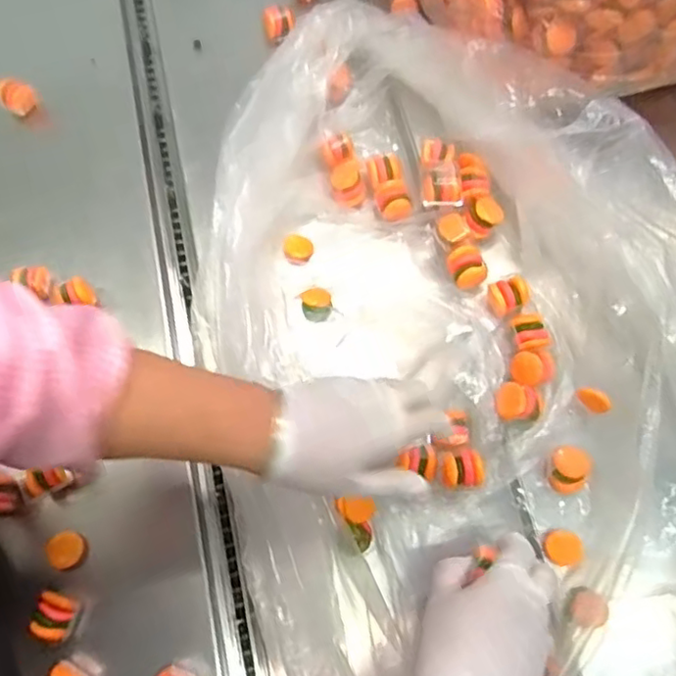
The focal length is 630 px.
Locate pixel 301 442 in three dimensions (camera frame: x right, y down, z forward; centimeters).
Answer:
(-2.4, 6.8, 41.4)

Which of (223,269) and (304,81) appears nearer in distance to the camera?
(223,269)

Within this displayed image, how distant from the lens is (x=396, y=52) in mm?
602

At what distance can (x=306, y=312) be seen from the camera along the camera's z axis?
0.576 meters

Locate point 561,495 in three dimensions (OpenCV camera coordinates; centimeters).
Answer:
(18.4, 12.9, 51.8)

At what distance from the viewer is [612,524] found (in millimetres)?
496

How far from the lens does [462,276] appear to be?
21.83 inches

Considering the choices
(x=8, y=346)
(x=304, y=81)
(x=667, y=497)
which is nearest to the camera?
(x=8, y=346)

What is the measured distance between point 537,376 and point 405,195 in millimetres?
209

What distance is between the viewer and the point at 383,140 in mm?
641

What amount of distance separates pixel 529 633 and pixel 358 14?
1.822 ft

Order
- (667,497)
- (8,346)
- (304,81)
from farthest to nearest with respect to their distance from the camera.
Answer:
(304,81), (667,497), (8,346)

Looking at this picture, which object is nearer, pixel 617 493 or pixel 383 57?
pixel 617 493

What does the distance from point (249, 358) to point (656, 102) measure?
1.607ft

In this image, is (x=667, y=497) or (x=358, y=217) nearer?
(x=667, y=497)

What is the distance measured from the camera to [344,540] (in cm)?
50.8

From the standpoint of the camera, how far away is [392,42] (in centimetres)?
60.4

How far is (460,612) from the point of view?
0.404 m

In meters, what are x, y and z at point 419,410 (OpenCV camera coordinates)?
(0.057, 0.051, 0.437)

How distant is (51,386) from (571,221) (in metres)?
0.411

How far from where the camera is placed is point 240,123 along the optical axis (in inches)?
23.28

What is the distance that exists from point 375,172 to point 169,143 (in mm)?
235

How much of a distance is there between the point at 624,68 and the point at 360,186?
0.850 feet
